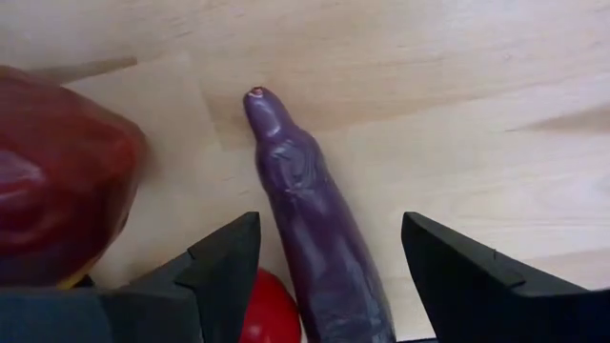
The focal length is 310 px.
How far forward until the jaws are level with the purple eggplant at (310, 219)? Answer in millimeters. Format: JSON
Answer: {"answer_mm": 7}
